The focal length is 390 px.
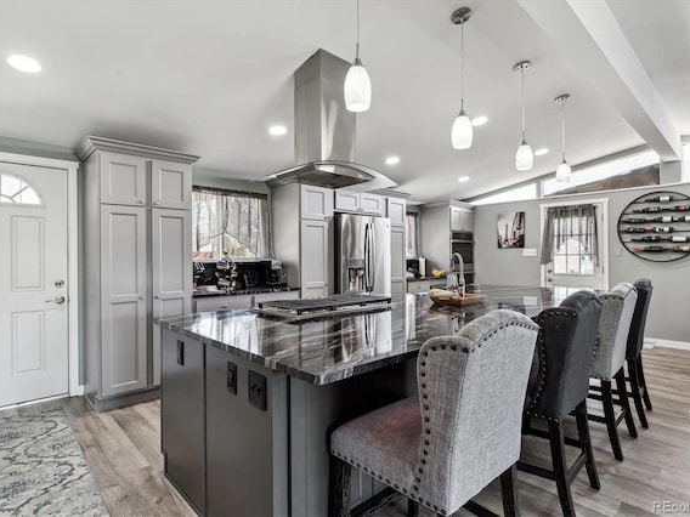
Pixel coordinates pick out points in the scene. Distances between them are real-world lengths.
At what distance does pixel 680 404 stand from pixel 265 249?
13.7 ft

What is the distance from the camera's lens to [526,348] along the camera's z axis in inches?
50.8

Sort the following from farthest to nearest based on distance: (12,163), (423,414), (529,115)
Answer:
(529,115)
(12,163)
(423,414)

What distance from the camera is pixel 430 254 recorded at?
6.76m

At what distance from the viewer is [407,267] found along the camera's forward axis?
6.70m

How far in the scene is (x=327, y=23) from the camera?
239 cm

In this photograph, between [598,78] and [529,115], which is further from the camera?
[529,115]

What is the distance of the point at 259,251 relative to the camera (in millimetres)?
4654

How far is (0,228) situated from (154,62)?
2002mm

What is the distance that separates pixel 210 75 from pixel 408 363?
2.29 metres

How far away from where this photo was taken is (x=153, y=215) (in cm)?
336

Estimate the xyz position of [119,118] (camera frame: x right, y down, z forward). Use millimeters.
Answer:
(-1720, -1071, 2972)

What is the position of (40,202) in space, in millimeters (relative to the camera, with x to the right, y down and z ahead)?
(-2609, -484, 3333)

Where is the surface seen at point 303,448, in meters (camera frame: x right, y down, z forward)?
(-0.15, 0.67, 1.38)

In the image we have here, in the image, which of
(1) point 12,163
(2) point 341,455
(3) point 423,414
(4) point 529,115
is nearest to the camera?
(3) point 423,414

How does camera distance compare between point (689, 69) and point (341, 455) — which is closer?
point (341, 455)

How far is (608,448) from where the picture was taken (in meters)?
2.46

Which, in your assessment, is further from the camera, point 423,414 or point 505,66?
point 505,66

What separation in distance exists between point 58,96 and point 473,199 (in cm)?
621

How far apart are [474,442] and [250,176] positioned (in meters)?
4.00

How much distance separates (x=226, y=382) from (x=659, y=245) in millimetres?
5934

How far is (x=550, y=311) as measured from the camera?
5.43ft

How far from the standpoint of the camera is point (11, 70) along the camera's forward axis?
2.37 meters
